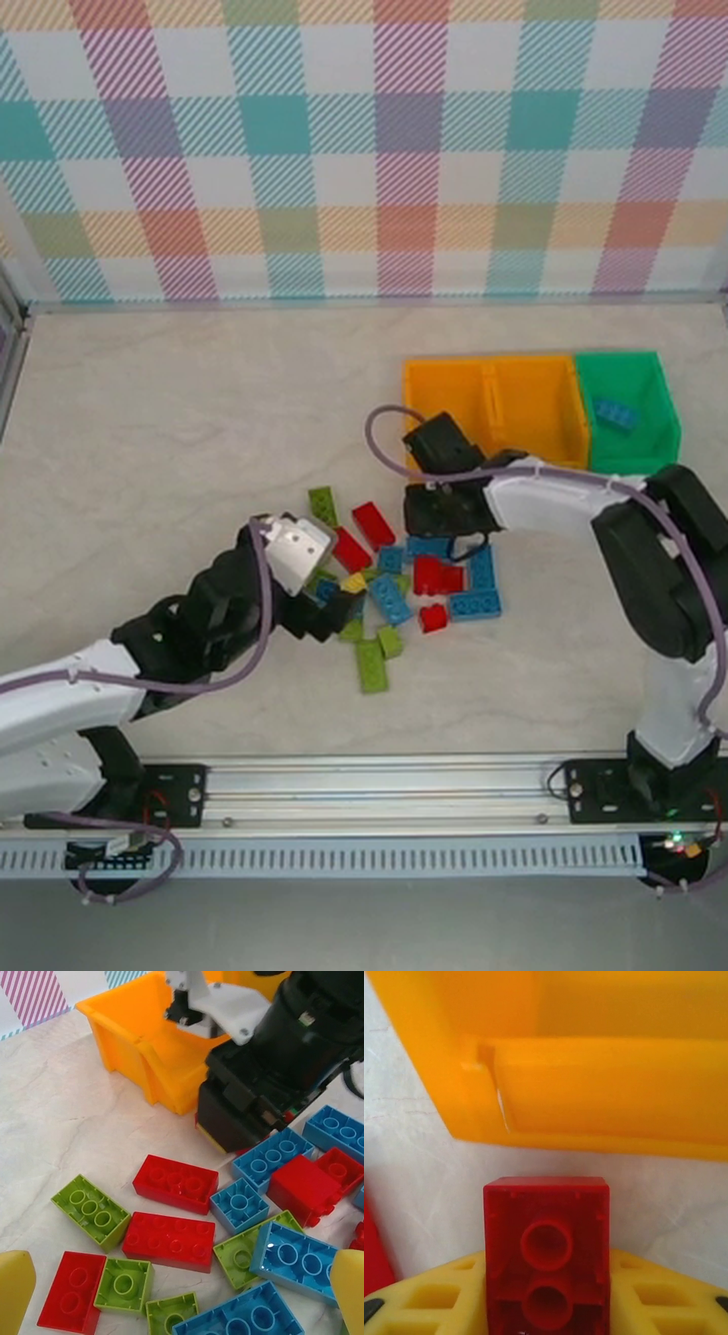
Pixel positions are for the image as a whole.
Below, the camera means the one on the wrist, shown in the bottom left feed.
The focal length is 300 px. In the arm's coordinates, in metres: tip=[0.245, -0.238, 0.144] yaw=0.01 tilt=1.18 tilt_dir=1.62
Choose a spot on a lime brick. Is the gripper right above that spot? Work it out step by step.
Lime brick: pixel (90, 1211)
Going straight down, the gripper lands at: (197, 1326)
Error right in the image ≈ -0.083 m
Error up in the image ≈ 0.090 m
Image right, in the arm's axes = (cos(yaw), sin(yaw)) = (cos(0.01), sin(0.01)) = (1.000, 0.010)
Image up, in the arm's axes = (-sin(yaw), cos(yaw)) = (-0.010, 1.000)
Move = error right × image right + error up × image up = -0.083 × (1.000, 0.010) + 0.090 × (-0.010, 1.000) = (-0.084, 0.089) m
Target = tip + move = (0.245, -0.238) + (-0.084, 0.089) = (0.161, -0.149) m
Distance to move = √((-0.084)² + 0.089²) = 0.122 m
Lined up (within 0.02 m)? 0.122 ≥ 0.02, so no
